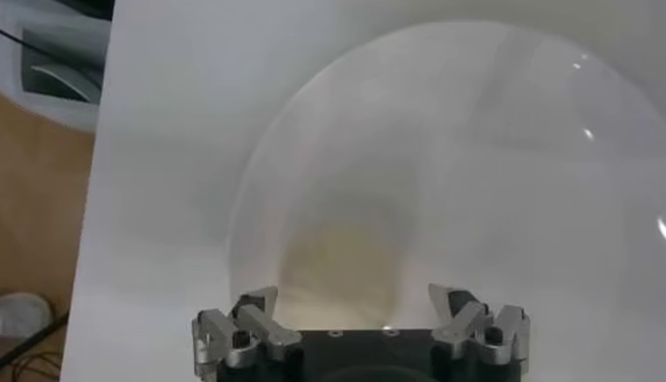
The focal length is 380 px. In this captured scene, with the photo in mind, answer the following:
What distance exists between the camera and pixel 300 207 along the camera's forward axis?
10.18 inches

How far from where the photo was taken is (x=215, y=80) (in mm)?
272

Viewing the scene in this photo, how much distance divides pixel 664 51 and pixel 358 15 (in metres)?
0.216

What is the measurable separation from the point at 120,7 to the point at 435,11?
221mm

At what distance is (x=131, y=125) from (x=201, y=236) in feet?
0.303

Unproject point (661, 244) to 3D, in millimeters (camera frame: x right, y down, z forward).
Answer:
(228, 37, 259)

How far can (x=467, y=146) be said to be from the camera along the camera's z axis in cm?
26.0

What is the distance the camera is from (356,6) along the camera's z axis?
271 millimetres

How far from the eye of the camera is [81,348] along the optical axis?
0.892 ft

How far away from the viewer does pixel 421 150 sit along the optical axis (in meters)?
0.260

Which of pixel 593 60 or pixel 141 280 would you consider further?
pixel 141 280

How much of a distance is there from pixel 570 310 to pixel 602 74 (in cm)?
16.1

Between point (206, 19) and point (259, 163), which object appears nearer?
point (259, 163)

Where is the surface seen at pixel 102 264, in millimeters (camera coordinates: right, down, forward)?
(-165, 53, 272)

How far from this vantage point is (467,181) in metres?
0.263

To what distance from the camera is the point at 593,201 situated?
0.857ft

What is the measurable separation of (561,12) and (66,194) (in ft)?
3.757

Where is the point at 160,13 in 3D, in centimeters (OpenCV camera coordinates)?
(-12.1, -12.5, 27.3)

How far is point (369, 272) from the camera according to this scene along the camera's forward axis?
0.870ft

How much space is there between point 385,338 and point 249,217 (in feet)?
0.424

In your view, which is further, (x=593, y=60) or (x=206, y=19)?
(x=206, y=19)
